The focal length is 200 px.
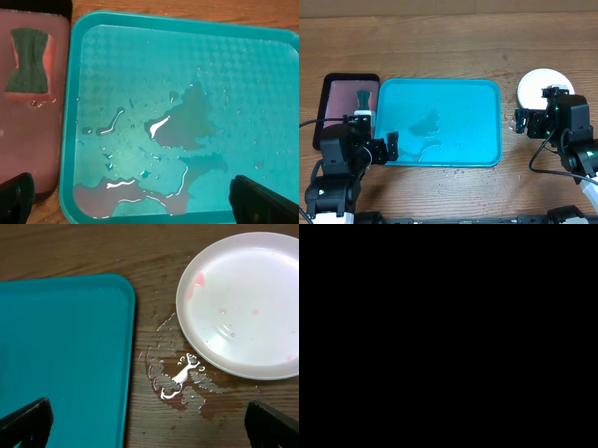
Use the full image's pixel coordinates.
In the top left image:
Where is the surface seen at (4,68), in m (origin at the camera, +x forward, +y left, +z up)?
(0.253, 0.194, 0.058)

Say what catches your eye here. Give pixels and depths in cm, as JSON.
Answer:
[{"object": "sponge", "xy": [27, 61], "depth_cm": 23.7}]

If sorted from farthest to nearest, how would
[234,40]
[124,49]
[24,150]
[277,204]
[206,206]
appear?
[234,40] > [124,49] > [206,206] > [24,150] > [277,204]

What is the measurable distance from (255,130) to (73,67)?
280 mm

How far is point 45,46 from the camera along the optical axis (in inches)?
9.82

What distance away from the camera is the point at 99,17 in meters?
0.299

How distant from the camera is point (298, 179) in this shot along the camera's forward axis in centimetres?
30.5

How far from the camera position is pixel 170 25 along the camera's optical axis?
12.93 inches

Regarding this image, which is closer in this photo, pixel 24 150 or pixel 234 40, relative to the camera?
pixel 24 150

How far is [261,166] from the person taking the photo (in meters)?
0.298

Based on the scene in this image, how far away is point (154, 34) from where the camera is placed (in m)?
0.325

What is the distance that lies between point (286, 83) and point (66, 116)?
35.4 centimetres

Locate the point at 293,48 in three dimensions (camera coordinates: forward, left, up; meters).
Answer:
(0.386, -0.260, 0.115)

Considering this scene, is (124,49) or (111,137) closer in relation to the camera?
(111,137)

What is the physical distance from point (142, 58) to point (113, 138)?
0.130 metres

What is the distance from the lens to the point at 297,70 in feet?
1.221

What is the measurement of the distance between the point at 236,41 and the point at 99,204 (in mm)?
336

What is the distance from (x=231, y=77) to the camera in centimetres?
33.4
